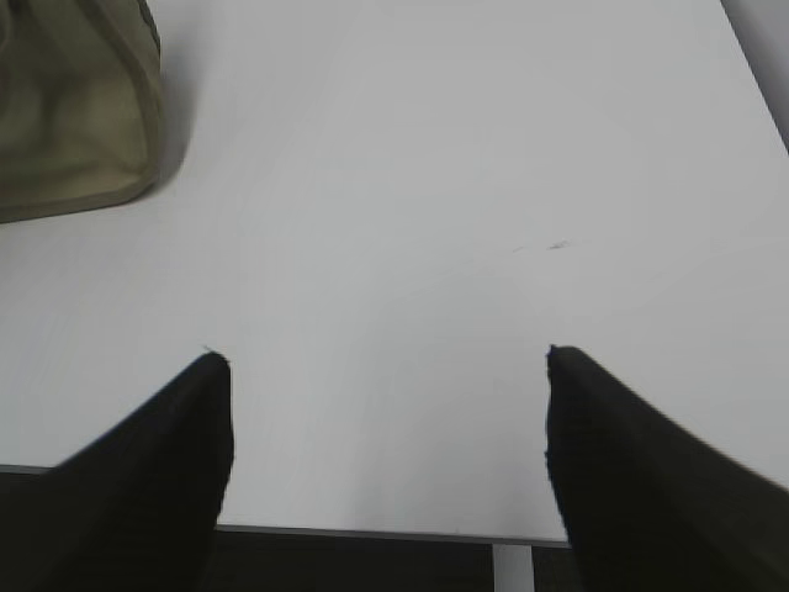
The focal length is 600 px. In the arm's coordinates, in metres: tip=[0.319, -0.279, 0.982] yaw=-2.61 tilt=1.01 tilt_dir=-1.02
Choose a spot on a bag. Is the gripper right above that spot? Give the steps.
Bag: pixel (74, 111)
Where the gripper would land: (399, 571)
Offset right in the image ≈ -0.219 m
Offset up in the image ≈ 0.288 m
Image right, in the arm's axes = (cos(yaw), sin(yaw)) = (cos(-2.61), sin(-2.61)) = (-0.862, -0.507)
Image up, in the arm's axes = (-sin(yaw), cos(yaw)) = (0.507, -0.862)
Move = offset right × image right + offset up × image up = -0.219 × (-0.862, -0.507) + 0.288 × (0.507, -0.862) = (0.335, -0.137) m
New position = tip + move = (0.319, -0.279) + (0.335, -0.137) = (0.654, -0.416) m
Length of the move = √(0.335² + (-0.137)²) = 0.362 m
Lined up (within 0.02 m)? 0.362 ≥ 0.02, so no
